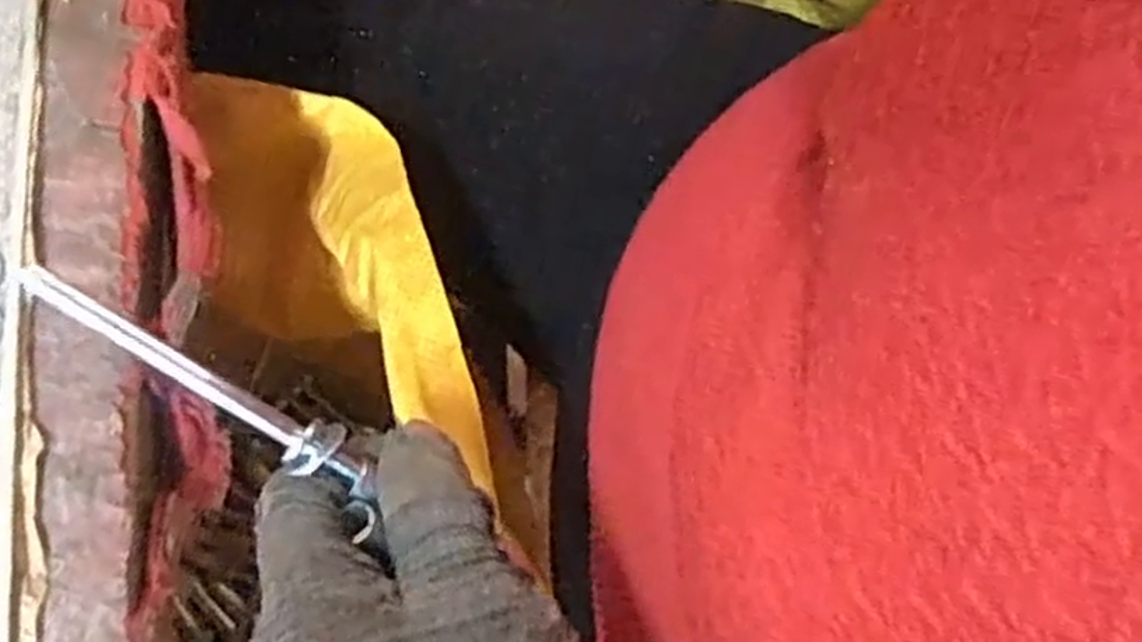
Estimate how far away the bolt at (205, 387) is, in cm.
25.7
